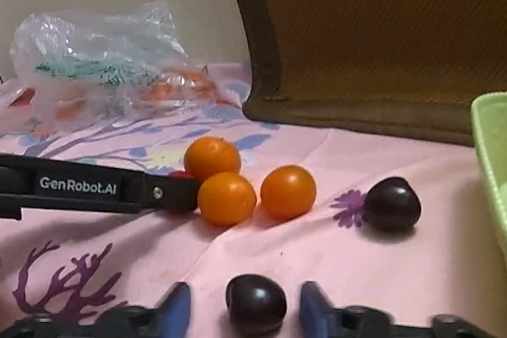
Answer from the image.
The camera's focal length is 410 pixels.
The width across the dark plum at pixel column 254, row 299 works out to 2.3 cm.
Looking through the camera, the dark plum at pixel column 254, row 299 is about 15.3 cm away.
